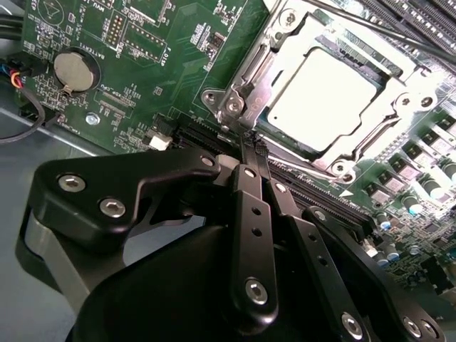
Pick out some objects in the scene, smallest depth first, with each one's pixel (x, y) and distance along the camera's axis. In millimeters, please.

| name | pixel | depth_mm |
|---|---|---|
| black cable | [28, 94] | 138 |
| green motherboard | [154, 60] | 140 |

